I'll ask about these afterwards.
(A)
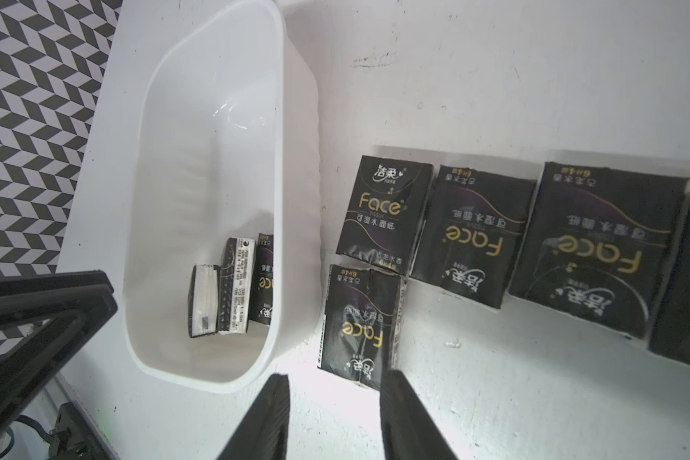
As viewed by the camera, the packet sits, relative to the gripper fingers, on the right.
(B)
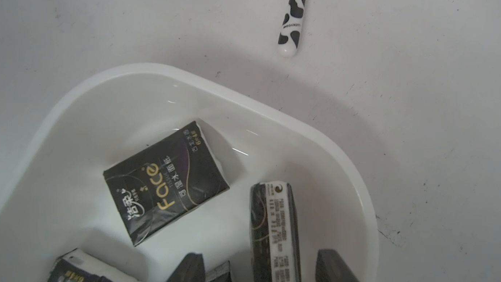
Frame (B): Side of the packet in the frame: left.
